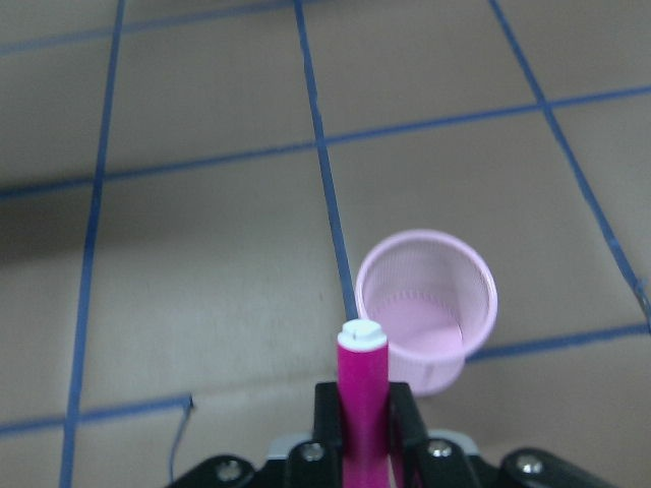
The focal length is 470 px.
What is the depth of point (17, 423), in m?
0.411
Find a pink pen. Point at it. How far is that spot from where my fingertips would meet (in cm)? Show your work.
Where the fingertips would meet: at (362, 415), depth ≈ 16.0 cm
Pink pen: at (362, 346), depth ≈ 14.1 cm
Ahead = object depth - fingertip depth = 14.1 - 16.0 = -1.9 cm
Right of the fingertips ≈ -0.2 cm
Down from the fingertips ≈ -2.8 cm
Total distance = sqrt(ahead^2 + right^2 + down^2) = sqrt((-1.9)^2 + (-0.2)^2 + (-2.8)^2) = 3.4 cm
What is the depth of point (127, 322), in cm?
45.6
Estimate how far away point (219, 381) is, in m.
0.413
